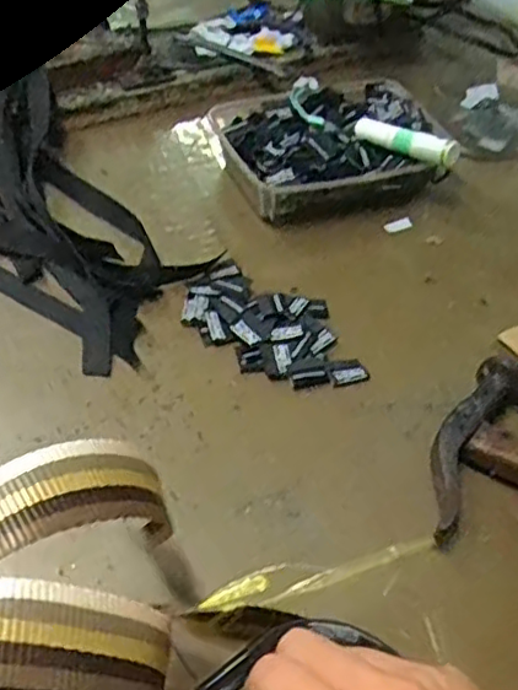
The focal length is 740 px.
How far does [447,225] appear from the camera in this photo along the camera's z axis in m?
0.56

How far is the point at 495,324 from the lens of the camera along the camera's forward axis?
0.50m

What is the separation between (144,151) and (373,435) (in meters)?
0.32

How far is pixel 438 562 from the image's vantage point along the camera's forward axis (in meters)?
0.38

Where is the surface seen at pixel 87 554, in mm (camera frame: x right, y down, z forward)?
(-85, 104, 359)

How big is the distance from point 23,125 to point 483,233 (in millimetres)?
351

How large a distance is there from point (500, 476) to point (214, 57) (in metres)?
0.47

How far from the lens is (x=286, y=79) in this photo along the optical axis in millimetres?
670

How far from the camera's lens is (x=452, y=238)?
55.7cm

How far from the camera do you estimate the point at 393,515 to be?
39.5cm

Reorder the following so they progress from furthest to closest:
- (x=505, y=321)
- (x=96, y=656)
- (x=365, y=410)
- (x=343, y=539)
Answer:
1. (x=505, y=321)
2. (x=365, y=410)
3. (x=343, y=539)
4. (x=96, y=656)

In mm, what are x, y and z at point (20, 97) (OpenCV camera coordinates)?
(-179, -184, 566)

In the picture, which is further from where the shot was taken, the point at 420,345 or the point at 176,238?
the point at 176,238

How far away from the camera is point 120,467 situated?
0.854ft

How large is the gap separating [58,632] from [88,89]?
0.52m

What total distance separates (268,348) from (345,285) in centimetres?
8.3

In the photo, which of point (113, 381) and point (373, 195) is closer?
point (113, 381)

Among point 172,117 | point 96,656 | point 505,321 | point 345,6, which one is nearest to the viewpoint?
point 96,656

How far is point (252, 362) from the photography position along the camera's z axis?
45.3 cm

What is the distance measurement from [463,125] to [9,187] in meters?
0.39

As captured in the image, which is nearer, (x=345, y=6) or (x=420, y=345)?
(x=420, y=345)

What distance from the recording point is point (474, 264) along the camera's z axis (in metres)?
0.54

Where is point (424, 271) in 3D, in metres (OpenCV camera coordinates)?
(0.118, -0.051, 0.535)
